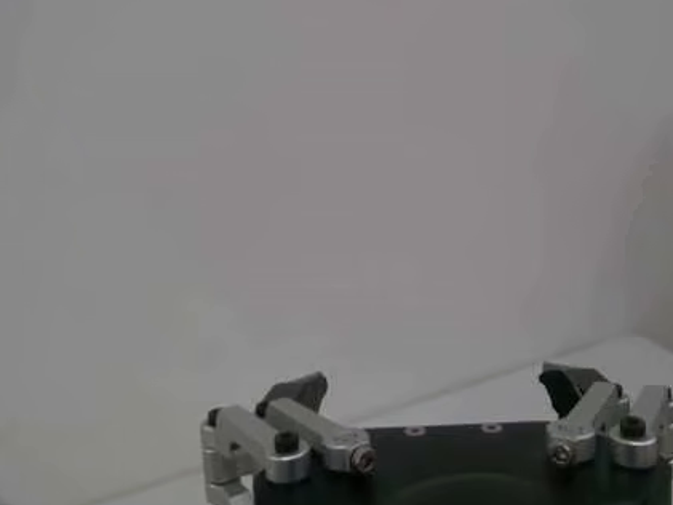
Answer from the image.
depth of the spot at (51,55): 54.9 centimetres.
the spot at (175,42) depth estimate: 54.1 centimetres.
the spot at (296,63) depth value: 53.8 centimetres.
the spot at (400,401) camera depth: 60.1 centimetres.
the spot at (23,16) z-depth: 54.5 centimetres.
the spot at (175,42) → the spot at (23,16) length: 14.1 centimetres.
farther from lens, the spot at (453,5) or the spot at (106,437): The spot at (106,437).
